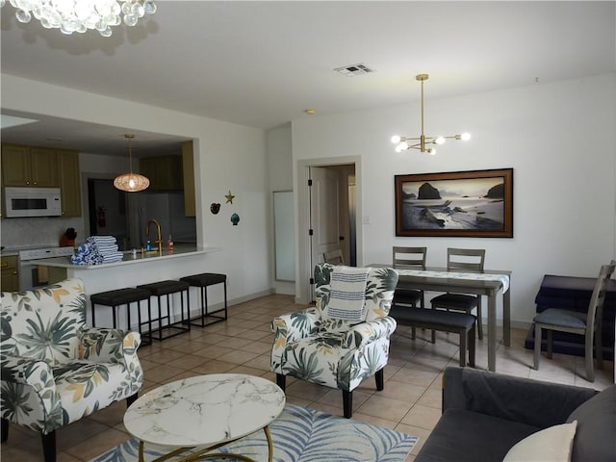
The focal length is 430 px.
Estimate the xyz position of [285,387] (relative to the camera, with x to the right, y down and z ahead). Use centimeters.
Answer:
(-17, 121, 333)

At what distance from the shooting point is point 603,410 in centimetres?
146

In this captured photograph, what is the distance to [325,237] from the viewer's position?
6.54 meters

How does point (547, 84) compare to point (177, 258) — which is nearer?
point (547, 84)

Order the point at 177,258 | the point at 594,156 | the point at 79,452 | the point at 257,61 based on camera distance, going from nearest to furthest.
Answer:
the point at 79,452
the point at 257,61
the point at 594,156
the point at 177,258

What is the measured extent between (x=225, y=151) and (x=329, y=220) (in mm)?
1861

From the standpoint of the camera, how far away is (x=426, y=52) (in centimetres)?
350

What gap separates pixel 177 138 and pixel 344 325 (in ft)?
11.8

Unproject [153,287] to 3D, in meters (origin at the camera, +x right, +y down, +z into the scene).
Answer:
(-1.72, 0.63, 4.79)

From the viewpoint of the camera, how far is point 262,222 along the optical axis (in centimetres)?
692

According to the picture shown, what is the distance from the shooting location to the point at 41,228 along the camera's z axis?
262 inches

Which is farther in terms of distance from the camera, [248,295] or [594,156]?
[248,295]

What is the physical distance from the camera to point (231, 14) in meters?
2.75

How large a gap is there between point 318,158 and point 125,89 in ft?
8.55

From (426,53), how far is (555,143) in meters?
1.97

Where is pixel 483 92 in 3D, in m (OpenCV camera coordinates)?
(1.96, -1.54, 4.82)

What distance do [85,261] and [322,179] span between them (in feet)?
11.0

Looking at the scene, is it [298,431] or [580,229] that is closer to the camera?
[298,431]

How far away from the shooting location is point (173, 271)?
18.0ft

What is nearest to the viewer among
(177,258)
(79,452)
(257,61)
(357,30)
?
(79,452)

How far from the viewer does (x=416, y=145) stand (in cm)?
474

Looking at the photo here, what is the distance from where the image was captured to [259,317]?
5664 millimetres

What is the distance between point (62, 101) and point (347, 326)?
350 cm
